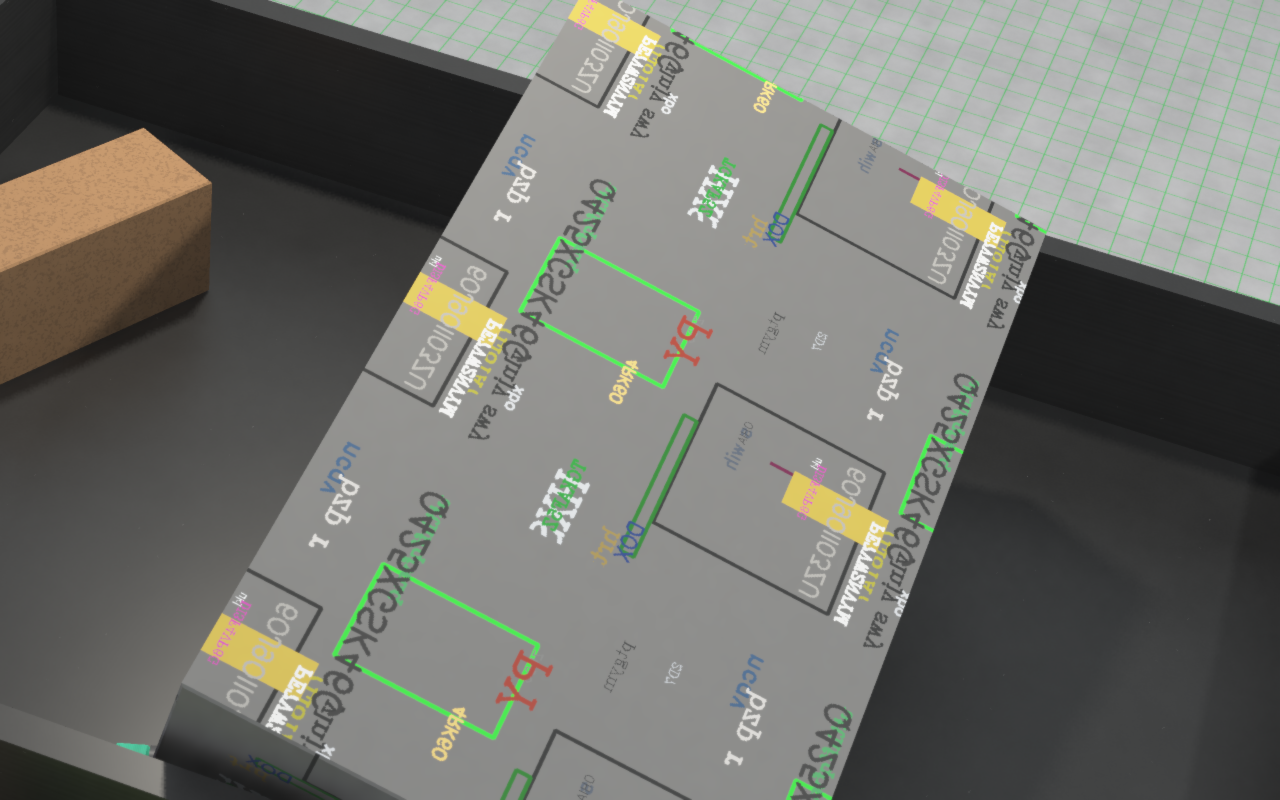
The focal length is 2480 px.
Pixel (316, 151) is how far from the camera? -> about 41.9 in
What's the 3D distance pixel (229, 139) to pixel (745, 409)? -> about 13.8 in
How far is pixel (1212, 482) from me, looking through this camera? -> about 39.4 in
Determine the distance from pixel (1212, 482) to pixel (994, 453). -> about 3.5 in
